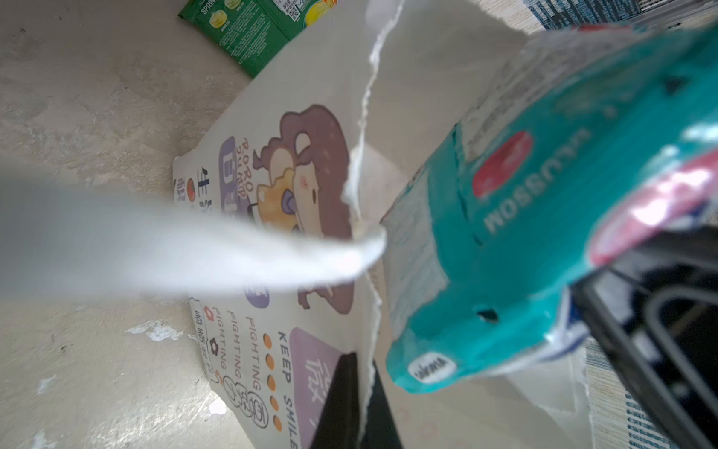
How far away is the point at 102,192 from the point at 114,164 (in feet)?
0.077

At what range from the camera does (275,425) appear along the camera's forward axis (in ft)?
0.511

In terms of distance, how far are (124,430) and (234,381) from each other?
0.442 feet

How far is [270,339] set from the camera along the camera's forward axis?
147 millimetres

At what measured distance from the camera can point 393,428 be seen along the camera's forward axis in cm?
6.8

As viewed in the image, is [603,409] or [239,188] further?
[603,409]

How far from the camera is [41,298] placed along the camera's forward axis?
214 millimetres

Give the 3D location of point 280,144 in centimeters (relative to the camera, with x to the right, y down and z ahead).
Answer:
(-3.1, -2.9, 10.9)

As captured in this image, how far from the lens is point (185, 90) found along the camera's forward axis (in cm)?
27.1

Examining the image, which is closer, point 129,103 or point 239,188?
point 239,188

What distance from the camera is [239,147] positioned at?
5.33 inches

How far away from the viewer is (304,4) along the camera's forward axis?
311mm

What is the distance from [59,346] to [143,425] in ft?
0.304

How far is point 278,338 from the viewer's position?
14.1 centimetres

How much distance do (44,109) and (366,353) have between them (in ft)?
0.987

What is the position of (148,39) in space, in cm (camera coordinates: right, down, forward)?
(-19.5, -16.0, 25.2)

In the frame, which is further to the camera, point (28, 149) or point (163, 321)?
point (163, 321)
